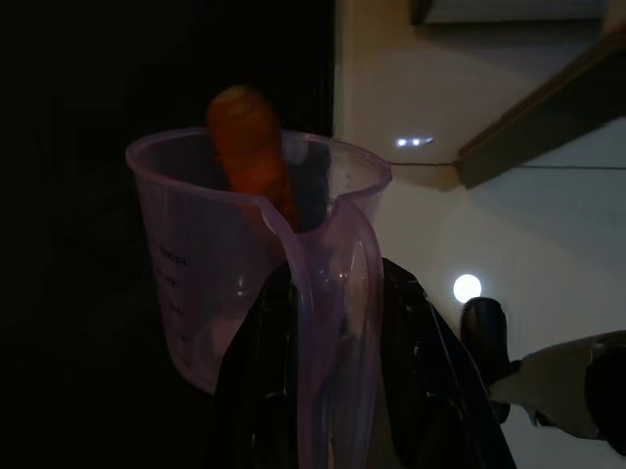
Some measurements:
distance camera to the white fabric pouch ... not found
